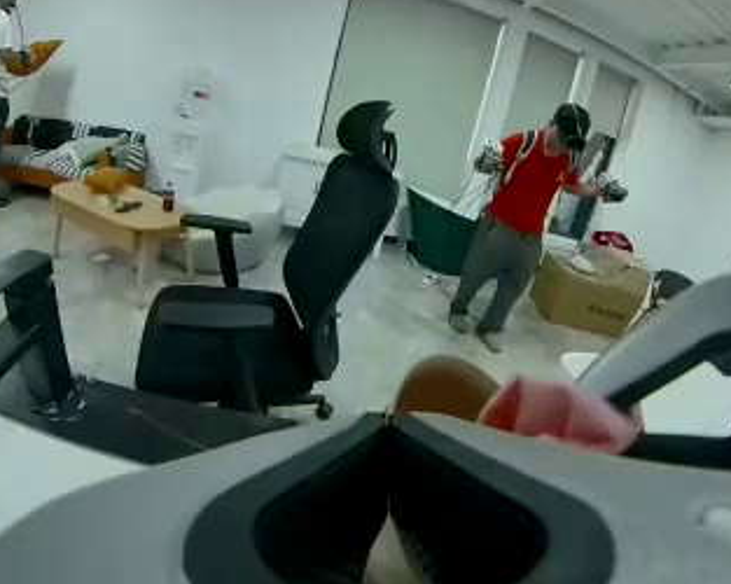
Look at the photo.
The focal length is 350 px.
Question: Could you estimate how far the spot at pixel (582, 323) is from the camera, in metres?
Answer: 2.59 metres.

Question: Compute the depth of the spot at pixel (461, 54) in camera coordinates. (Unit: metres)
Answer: 2.90 metres.

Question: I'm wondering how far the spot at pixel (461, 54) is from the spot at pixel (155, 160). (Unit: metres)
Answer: 3.15 metres.

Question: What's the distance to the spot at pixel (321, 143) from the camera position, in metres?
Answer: 3.16 metres.

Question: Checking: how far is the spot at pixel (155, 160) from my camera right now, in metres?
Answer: 2.94 metres.

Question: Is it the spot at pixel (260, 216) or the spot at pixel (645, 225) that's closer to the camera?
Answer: The spot at pixel (260, 216).

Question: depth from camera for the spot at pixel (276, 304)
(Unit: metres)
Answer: 1.26 metres.

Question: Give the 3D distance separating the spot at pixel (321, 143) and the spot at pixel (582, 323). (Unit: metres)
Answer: 2.83 metres.

